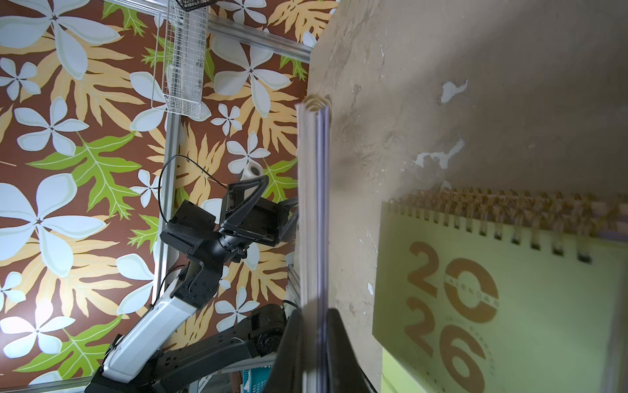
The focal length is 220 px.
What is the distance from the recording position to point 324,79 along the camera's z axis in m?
0.61

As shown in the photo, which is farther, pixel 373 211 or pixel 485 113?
pixel 373 211

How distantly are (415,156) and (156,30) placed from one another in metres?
0.82

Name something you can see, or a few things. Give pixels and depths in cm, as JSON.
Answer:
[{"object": "green cover", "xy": [509, 306], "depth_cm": 12.0}]

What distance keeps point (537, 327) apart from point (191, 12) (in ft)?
2.52

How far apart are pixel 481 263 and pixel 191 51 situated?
695mm

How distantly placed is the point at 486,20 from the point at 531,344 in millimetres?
251

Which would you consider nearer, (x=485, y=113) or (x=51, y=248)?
(x=485, y=113)

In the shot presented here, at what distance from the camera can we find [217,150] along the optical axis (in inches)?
28.83

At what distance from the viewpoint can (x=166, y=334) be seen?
0.41 meters

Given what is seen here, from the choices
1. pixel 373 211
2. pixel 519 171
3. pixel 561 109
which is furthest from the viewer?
pixel 373 211

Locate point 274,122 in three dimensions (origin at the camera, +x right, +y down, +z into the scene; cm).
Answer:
(-13.5, -24.7, 79.6)

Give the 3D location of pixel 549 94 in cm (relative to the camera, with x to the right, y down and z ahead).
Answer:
(17.5, -7.0, 16.2)

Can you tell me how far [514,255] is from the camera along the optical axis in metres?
0.12

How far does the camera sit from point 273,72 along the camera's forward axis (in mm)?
787

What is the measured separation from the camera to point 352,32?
1.548 feet

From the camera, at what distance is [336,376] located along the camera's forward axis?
6.2 cm

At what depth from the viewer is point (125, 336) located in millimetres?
413
